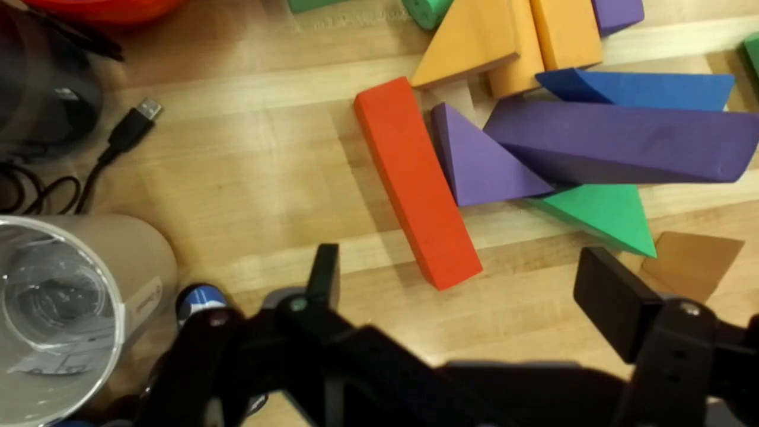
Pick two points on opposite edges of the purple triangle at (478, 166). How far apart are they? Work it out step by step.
Real size ≈ 4.9 cm
Edges: (454, 197), (498, 143)
Size in pixels = sqrt((498 - 454)^2 + (197 - 143)^2) = 70 px
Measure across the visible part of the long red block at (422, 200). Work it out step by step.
Real size ≈ 14.7 cm
Edges: (377, 86), (455, 284)
Size in pixels = sqrt((455 - 377)^2 + (284 - 86)^2) = 213 px
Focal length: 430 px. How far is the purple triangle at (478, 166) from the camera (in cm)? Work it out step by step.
Depth = focal length * real size / size in pixels = 430 * 4.9 / 70 = 30.1 cm
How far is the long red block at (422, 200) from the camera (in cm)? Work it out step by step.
Depth = focal length * real size / size in pixels = 430 * 14.7 / 213 = 29.7 cm
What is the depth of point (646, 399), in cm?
7.5
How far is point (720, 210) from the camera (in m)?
0.379
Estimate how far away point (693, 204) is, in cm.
37.5
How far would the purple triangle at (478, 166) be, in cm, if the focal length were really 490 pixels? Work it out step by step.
Depth = focal length * real size / size in pixels = 490 * 4.9 / 70 = 34.3 cm
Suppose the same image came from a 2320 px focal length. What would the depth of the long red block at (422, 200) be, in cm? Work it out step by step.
Depth = focal length * real size / size in pixels = 2320 * 14.7 / 213 = 160.1 cm
